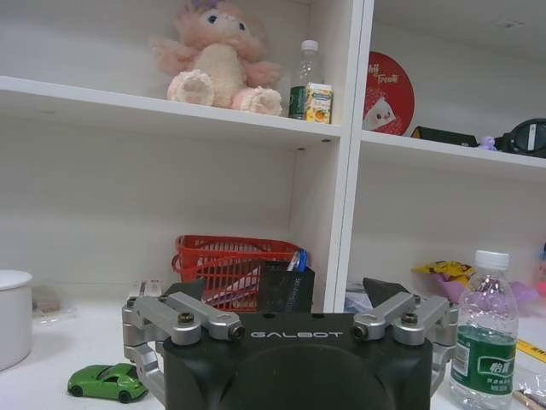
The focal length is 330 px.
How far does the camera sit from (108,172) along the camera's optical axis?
2.288 ft

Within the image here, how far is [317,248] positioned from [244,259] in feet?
0.454

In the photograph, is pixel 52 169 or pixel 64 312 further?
pixel 52 169

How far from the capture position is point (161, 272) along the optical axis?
73.5 cm

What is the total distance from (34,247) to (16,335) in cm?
35.5

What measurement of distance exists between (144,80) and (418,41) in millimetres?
682

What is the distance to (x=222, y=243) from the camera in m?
0.754

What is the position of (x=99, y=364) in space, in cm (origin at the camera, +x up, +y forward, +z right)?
(-18.9, 39.9, -20.5)

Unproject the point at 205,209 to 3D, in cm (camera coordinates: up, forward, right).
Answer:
(-0.5, 75.0, -14.4)

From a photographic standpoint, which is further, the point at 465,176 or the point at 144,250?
the point at 465,176

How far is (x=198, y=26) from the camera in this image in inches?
25.13

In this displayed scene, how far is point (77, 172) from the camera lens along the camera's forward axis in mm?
683

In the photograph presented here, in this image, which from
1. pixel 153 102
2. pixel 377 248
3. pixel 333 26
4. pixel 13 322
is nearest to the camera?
pixel 13 322

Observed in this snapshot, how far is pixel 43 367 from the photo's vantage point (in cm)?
37.9

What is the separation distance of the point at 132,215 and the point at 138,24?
0.402 meters

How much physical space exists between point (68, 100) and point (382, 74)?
63.0 cm

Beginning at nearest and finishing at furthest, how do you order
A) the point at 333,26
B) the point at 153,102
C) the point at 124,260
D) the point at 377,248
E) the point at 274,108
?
the point at 153,102 < the point at 274,108 < the point at 333,26 < the point at 124,260 < the point at 377,248

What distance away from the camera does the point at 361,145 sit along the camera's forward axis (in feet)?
2.017

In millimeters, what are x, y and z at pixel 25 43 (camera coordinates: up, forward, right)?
(320, 648, -478)

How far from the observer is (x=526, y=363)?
1.661 feet

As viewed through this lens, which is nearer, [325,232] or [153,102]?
[153,102]

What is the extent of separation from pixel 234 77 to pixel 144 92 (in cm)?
21.4

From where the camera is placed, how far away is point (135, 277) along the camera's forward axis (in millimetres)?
722
